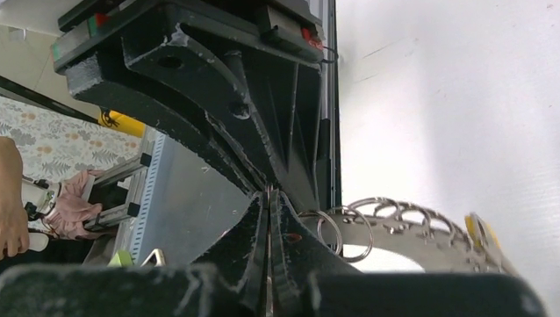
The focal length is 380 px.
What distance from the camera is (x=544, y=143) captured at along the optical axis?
357 mm

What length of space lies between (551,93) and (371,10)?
0.982 feet

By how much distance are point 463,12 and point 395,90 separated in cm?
12.4

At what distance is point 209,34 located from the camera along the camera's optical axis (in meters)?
0.12

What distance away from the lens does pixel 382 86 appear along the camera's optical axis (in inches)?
20.25

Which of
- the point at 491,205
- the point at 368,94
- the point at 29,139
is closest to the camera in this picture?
the point at 491,205

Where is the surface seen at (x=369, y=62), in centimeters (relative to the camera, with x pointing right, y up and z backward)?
(12.9, 13.8, -54.7)

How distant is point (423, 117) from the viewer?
1.493 ft

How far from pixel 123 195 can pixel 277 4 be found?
898 millimetres

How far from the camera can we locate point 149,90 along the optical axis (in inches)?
5.25

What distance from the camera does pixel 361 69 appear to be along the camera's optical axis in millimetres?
553

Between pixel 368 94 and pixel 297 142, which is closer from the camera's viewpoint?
pixel 297 142

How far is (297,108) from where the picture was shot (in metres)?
0.18

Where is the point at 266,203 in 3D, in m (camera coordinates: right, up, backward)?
(-0.005, -0.015, -0.127)

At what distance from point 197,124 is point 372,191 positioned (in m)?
0.35

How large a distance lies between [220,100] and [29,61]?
282.3 cm

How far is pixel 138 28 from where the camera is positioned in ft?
0.36

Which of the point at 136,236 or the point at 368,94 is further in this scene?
the point at 136,236

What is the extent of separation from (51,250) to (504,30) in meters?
1.15

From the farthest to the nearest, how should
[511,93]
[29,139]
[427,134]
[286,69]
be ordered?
[29,139], [427,134], [511,93], [286,69]

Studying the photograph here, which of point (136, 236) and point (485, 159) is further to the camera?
point (136, 236)

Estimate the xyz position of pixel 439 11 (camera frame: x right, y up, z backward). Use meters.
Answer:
(0.210, 0.194, -0.498)

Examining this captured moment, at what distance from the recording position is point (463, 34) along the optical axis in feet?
1.51
